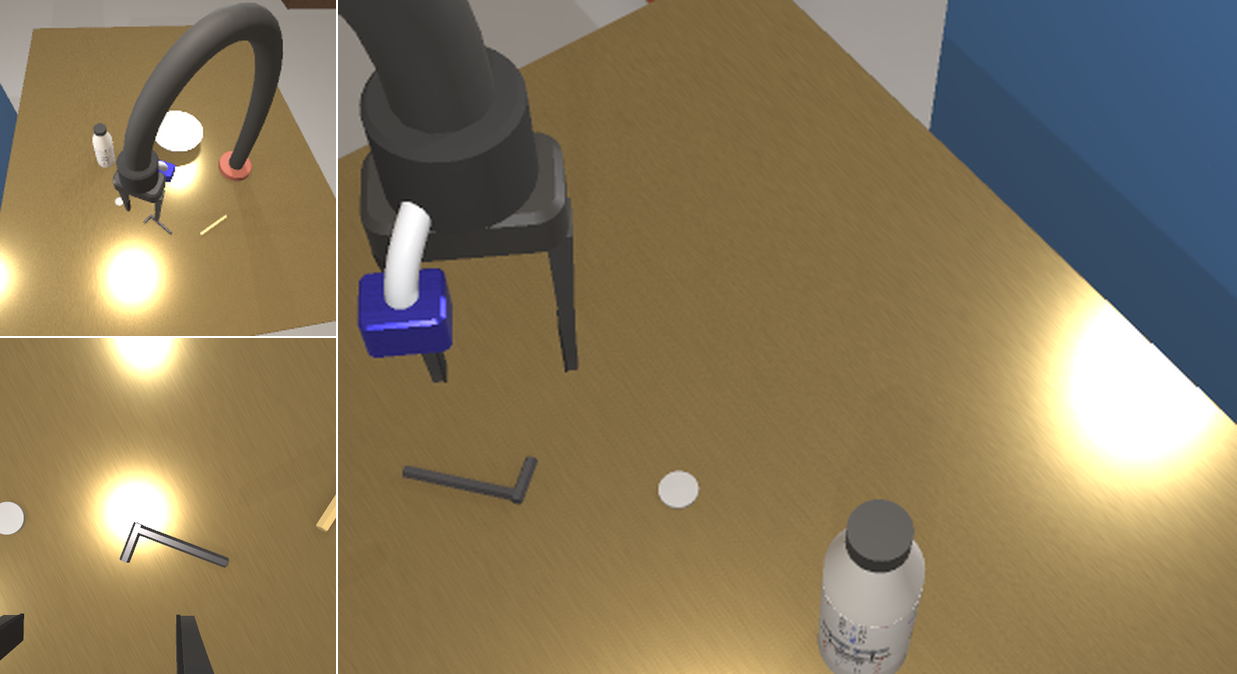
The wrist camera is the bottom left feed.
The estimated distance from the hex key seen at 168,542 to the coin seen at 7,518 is 111 mm.
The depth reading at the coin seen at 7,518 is 187 mm.
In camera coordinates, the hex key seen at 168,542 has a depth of 184 mm.
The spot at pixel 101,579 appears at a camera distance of 189 mm.
